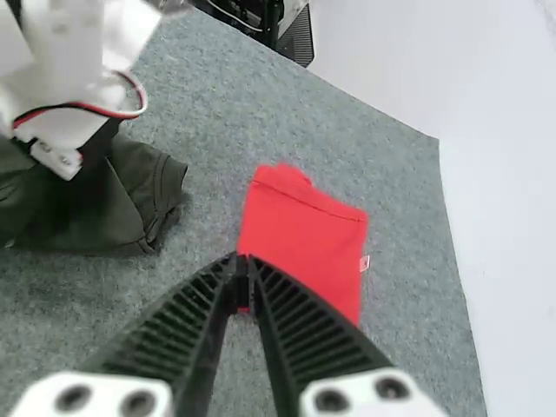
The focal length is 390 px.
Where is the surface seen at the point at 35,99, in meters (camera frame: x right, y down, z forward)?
(-0.106, -0.047, 0.177)

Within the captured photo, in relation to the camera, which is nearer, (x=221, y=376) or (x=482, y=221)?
(x=221, y=376)

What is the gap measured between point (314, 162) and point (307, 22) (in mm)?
1088

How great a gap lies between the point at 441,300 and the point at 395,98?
19.15 inches

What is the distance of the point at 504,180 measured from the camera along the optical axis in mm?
584

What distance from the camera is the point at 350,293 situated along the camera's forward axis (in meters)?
0.419

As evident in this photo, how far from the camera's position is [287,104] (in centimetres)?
54.9

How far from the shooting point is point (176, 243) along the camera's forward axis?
0.367m

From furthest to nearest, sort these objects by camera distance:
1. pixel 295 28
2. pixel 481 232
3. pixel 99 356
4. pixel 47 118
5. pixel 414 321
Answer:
pixel 295 28 → pixel 481 232 → pixel 414 321 → pixel 47 118 → pixel 99 356

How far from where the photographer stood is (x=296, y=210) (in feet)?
1.435

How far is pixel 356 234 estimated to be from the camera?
464 mm

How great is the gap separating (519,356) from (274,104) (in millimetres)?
451

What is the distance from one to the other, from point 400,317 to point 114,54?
438mm

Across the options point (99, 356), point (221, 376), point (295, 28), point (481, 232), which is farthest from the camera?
point (295, 28)

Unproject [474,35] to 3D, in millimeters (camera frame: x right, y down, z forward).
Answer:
(361, -303, 709)

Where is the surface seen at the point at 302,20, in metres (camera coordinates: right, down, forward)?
(0.109, -0.679, 1.463)

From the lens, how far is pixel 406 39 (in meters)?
0.891

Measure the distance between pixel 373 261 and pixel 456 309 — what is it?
6.06 inches

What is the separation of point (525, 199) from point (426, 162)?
6.68 inches

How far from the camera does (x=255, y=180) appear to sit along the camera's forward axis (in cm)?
42.5

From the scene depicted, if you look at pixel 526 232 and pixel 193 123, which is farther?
pixel 526 232

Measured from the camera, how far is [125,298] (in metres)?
0.324

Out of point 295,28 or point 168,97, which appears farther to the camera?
point 295,28
